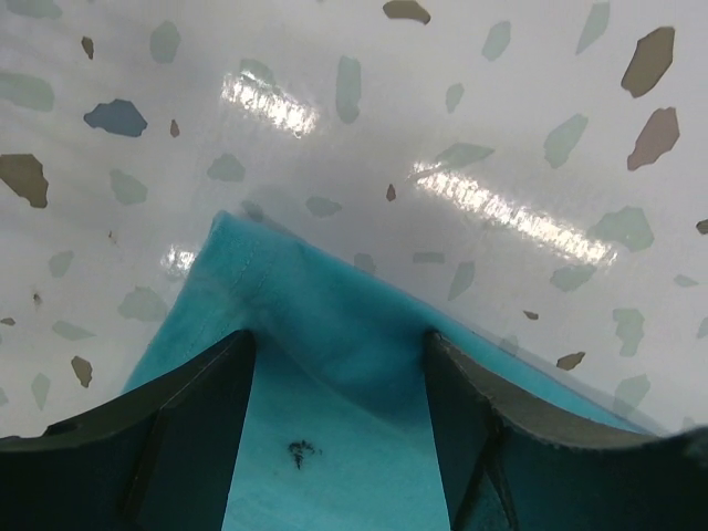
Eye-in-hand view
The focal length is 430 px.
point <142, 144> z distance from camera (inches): 5.5
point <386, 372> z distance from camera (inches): 6.0
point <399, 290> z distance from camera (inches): 5.9
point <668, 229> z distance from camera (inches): 5.6
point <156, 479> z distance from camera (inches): 3.0
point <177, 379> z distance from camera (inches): 3.9
